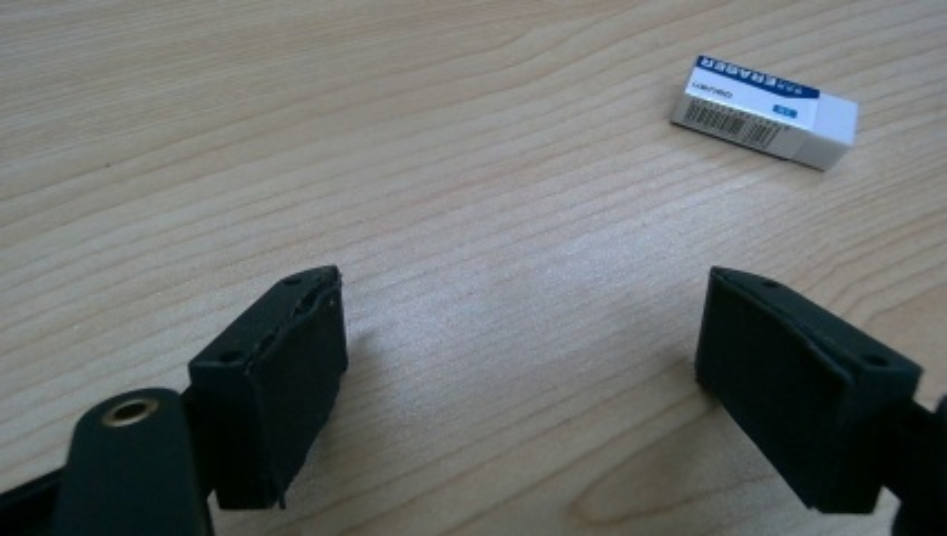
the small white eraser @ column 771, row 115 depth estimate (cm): 12.3
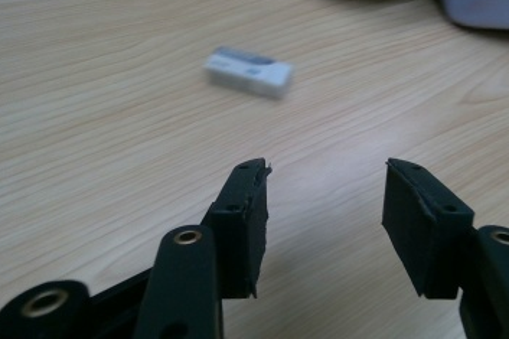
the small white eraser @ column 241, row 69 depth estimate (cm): 16.1
